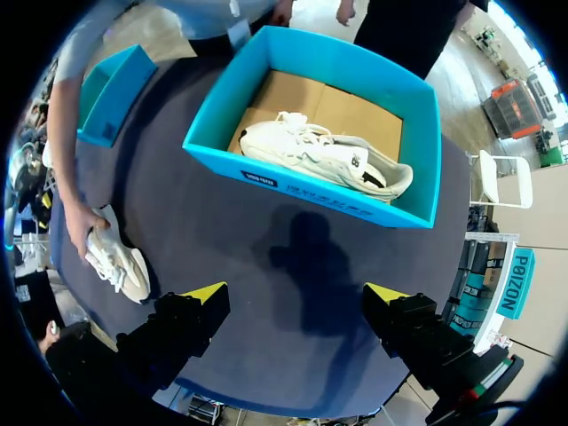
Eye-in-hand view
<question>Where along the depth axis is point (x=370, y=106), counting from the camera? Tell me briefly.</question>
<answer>Close to 0.361 m.</answer>
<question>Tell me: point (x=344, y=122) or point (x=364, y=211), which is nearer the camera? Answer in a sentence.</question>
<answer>Pretty sure it's point (x=364, y=211).</answer>
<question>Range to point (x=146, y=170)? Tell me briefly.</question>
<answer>Roughly 0.324 m.</answer>
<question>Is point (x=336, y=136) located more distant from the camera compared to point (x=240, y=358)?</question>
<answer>No</answer>
